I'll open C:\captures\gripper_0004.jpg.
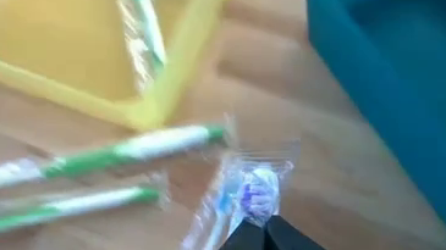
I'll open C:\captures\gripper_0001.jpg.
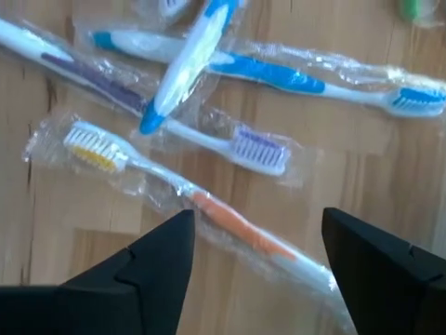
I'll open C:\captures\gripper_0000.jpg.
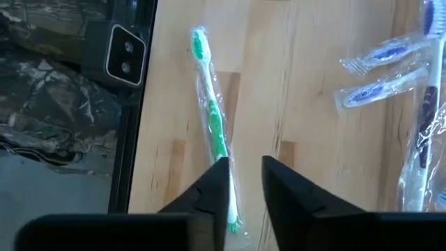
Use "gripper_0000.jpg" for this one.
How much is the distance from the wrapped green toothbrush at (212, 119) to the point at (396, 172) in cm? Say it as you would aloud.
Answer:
fifteen centimetres
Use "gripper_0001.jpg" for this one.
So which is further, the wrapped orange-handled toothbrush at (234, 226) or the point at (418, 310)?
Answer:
the wrapped orange-handled toothbrush at (234, 226)
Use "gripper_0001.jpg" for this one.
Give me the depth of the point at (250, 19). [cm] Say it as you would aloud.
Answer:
fifteen centimetres
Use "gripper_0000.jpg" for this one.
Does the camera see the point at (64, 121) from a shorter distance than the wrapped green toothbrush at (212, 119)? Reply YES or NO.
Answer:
NO
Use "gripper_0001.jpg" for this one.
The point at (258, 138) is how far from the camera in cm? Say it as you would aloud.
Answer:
fifteen centimetres
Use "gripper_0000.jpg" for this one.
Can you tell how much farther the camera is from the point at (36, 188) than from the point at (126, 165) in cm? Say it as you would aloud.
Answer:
seventy-one centimetres
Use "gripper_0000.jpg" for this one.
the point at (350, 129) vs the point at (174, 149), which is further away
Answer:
the point at (174, 149)
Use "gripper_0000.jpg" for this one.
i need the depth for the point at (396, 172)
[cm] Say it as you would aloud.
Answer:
eighteen centimetres
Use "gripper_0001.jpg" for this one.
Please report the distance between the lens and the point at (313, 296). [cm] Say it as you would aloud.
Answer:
fifteen centimetres
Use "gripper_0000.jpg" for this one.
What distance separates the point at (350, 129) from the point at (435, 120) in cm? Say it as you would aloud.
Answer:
six centimetres
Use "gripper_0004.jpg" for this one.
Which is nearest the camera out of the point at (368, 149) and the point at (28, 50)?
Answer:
the point at (368, 149)
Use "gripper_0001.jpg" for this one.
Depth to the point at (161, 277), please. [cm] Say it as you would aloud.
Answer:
seven centimetres
